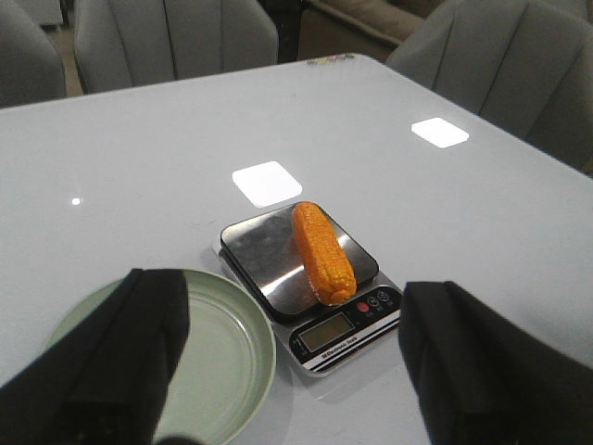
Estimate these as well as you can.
Tell me how far into the scene pixel x=69, y=291 sits, measured from the camera.
A. 159.9 cm
B. 86.4 cm
C. 46.7 cm
D. 25.3 cm
C.
Tell me how far into the scene pixel x=49, y=269 sits, measured from the camera.
A. 48.7 cm
B. 92.3 cm
C. 25.7 cm
A.
Tell me how far into the scene pixel x=409, y=250 sits, measured from the camera.
A. 82.6 cm
B. 39.9 cm
C. 57.4 cm
C.
Tell me how far into the scene pixel x=304, y=149 sits, measured from the camera.
A. 43.1 cm
B. 73.8 cm
B.
Tell me how far into the scene pixel x=3, y=298 sits, measured from the camera.
A. 67.9 cm
B. 153.2 cm
C. 45.2 cm
D. 102.0 cm
C.
Tell me how far into the scene pixel x=499, y=237 sits, measured from the camera.
A. 292.4 cm
B. 28.3 cm
C. 134.2 cm
D. 61.6 cm
D.
